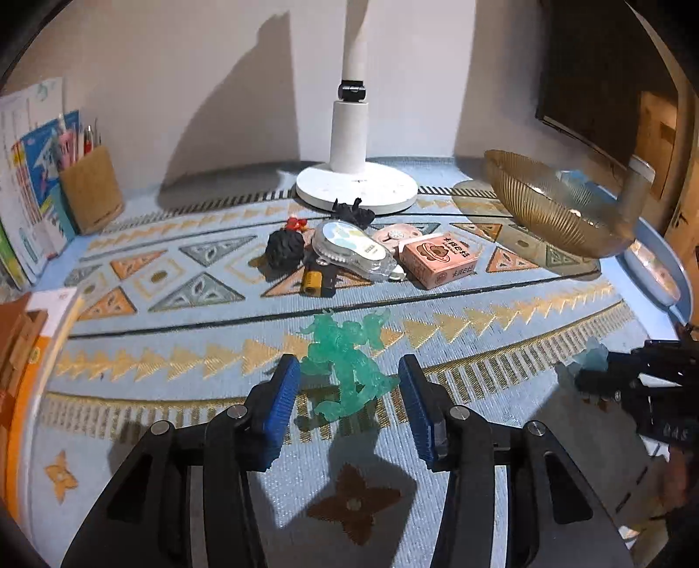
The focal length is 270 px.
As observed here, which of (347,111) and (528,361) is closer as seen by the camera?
(528,361)

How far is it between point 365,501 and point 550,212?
304mm

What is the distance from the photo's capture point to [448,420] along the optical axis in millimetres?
71

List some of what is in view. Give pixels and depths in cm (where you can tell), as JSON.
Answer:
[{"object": "pink box", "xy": [439, 259], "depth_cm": 20.3}, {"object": "film canister", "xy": [311, 282]}, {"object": "wooden pen holder", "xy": [91, 189]}, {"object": "clear tape dispenser", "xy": [354, 246]}]

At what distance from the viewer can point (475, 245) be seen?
26.0 cm

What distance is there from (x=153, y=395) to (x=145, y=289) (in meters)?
0.109

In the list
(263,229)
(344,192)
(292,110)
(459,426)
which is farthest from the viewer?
(292,110)

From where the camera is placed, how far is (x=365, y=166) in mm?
363

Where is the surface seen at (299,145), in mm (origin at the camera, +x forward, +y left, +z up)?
(369, 72, 227)

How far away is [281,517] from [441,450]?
0.291ft

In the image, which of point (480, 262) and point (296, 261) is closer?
point (296, 261)

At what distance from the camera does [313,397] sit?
5.52 inches

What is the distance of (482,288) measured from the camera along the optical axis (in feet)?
0.695

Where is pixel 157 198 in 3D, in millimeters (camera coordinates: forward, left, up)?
(327, 296, 148)

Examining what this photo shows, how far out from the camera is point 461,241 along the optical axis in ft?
0.864

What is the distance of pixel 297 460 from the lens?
11.4cm

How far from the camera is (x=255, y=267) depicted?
21.7cm

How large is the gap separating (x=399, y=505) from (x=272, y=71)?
18.54 inches
